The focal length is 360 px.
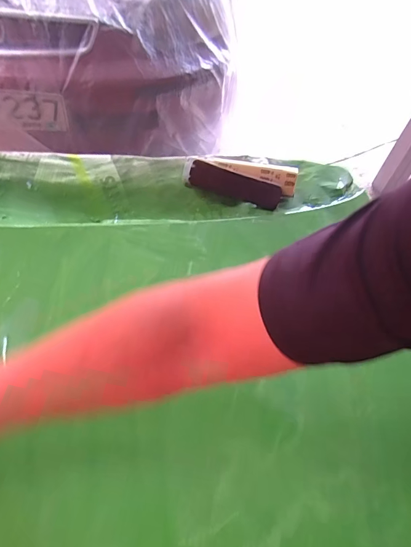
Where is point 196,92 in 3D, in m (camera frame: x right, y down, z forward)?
(-0.033, -0.661, 1.322)

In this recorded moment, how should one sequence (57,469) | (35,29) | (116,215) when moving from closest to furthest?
(57,469)
(116,215)
(35,29)

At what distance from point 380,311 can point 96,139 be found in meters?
1.371

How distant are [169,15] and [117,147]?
472mm

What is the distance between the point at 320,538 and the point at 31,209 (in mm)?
565

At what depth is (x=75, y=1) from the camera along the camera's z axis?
3.634 feet

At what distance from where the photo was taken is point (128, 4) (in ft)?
3.839

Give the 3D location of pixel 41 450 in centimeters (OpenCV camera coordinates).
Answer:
(-14.4, 15.6, 31.8)

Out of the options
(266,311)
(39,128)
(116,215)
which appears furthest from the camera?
(39,128)

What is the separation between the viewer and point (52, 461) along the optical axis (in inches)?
12.50

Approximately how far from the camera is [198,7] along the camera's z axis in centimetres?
126.2

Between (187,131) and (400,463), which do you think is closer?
(400,463)

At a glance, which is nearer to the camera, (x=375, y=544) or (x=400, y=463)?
(x=375, y=544)

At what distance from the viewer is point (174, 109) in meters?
1.332

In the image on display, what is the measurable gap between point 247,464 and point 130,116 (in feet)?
4.183

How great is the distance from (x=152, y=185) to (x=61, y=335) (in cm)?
39.1

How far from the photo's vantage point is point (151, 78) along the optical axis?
4.046 ft

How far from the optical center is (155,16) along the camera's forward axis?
1.180 metres

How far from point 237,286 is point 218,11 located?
1.413 metres

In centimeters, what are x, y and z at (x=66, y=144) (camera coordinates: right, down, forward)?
(-50.7, -47.1, 132.5)

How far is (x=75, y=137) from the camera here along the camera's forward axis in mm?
1308

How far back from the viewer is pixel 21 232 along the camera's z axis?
1.568 ft

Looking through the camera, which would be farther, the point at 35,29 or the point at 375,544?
the point at 35,29
